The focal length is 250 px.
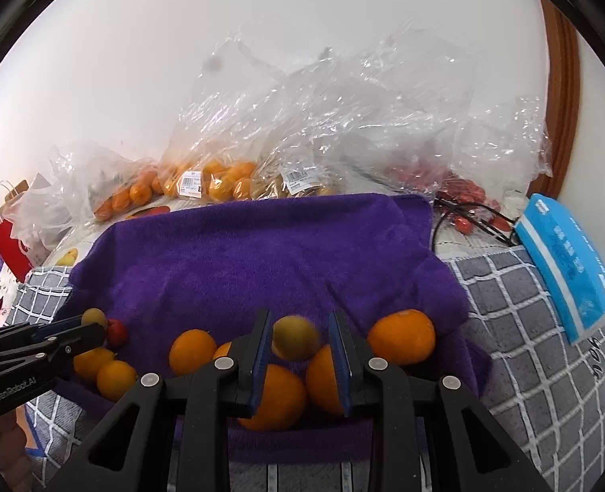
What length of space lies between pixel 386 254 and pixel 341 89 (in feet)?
0.575

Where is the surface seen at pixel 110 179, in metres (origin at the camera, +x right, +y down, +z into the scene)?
(-0.290, -0.104, 0.278)

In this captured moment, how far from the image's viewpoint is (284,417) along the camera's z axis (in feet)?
0.319

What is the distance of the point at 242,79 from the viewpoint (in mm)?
255

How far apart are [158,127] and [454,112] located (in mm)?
448

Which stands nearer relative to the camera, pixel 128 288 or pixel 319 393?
pixel 319 393

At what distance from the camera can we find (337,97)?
0.228 metres

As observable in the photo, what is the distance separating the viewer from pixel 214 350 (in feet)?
0.446

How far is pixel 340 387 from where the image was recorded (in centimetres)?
7.6

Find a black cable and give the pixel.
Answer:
[468,218]

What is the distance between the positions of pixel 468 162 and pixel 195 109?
1.272 ft

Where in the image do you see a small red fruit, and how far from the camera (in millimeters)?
(117, 331), 150 millimeters

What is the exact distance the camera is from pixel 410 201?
9.65 inches

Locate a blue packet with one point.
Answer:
[568,258]

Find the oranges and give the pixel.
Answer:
(274,396)

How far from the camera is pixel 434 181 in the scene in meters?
0.242

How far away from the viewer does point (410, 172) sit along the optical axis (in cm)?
24.3

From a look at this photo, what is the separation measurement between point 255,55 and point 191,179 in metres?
0.212

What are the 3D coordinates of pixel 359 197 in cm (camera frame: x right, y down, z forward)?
(5.6, -4.8, 23.5)

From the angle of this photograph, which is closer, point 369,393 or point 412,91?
point 369,393

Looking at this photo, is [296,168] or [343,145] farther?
[296,168]
